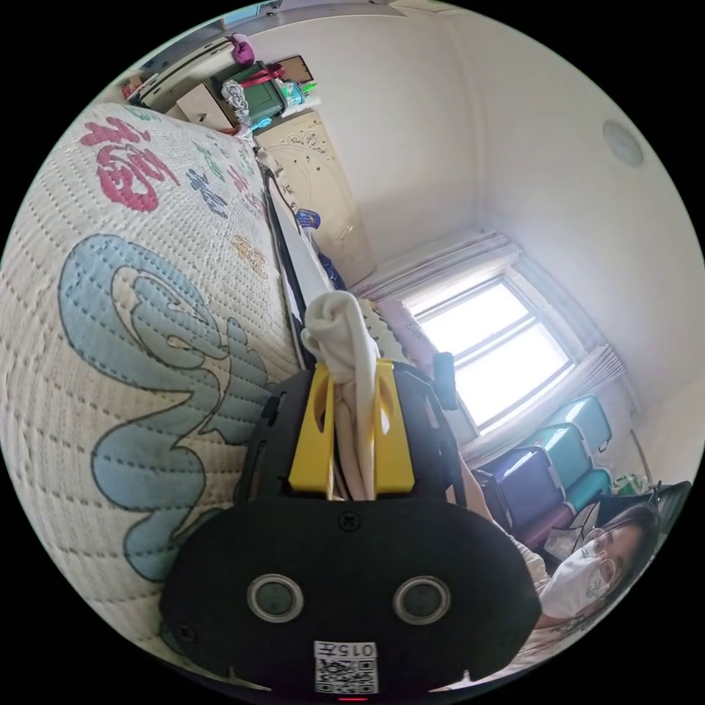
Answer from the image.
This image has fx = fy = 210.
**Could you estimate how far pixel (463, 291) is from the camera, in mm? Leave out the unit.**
2960

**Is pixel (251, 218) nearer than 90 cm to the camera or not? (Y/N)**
Y

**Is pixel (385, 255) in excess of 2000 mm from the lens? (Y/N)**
Y

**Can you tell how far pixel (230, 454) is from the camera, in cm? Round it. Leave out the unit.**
11

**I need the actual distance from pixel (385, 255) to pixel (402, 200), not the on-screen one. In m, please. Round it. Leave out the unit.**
0.97

